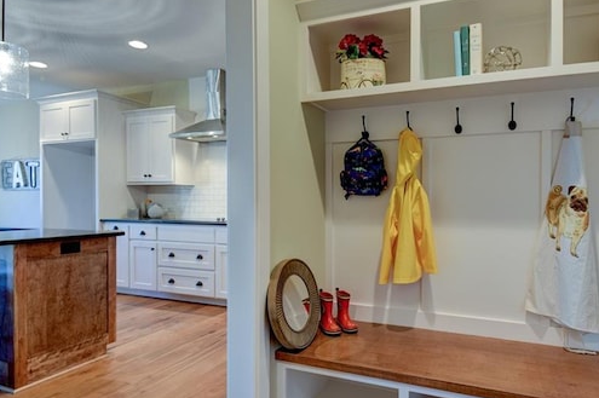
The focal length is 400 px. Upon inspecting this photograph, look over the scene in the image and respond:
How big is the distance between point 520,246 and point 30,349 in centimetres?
277

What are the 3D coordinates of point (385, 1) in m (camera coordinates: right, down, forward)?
(0.37, -0.83, 1.70)

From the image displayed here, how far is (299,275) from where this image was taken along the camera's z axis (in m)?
1.72

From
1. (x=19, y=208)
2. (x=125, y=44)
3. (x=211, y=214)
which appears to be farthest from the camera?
(x=19, y=208)

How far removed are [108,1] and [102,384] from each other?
104 inches

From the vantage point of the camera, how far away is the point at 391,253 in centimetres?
184

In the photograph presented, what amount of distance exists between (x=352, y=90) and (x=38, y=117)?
589 centimetres

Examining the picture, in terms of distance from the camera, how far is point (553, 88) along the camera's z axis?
1658 mm

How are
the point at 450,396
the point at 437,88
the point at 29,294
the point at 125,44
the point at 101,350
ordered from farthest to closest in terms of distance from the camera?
the point at 125,44, the point at 101,350, the point at 29,294, the point at 437,88, the point at 450,396

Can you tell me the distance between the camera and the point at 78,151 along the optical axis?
544 cm

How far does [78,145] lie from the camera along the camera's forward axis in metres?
5.22

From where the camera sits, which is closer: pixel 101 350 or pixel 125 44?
pixel 101 350

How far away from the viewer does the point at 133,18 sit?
10.7ft

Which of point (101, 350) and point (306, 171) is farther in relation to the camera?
point (101, 350)

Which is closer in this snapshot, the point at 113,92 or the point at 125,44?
the point at 125,44

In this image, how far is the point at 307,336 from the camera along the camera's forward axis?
1.67m

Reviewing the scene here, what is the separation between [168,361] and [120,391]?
0.46 m

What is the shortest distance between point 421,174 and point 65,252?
7.48ft

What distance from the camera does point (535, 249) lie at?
1708 millimetres

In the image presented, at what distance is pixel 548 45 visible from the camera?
1602 mm

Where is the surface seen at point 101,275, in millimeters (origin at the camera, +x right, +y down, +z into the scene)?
(-1412, 547, 2851)

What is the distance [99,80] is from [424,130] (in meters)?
4.48

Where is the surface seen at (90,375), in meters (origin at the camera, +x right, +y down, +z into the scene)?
(-1.33, 1.13, 2.52)
